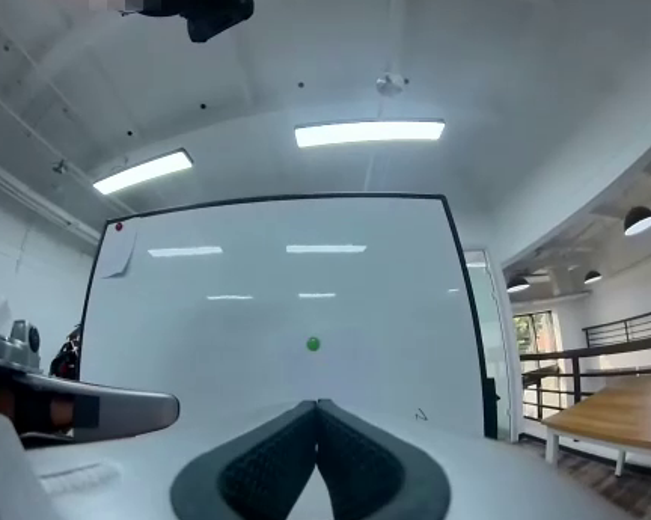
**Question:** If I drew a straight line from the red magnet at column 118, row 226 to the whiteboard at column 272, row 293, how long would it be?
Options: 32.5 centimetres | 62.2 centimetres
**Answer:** 62.2 centimetres

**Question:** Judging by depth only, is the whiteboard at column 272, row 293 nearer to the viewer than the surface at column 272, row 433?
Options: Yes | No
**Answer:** No

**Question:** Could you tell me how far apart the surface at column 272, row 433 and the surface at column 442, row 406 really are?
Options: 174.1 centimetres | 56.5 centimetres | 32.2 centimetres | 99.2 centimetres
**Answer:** 56.5 centimetres

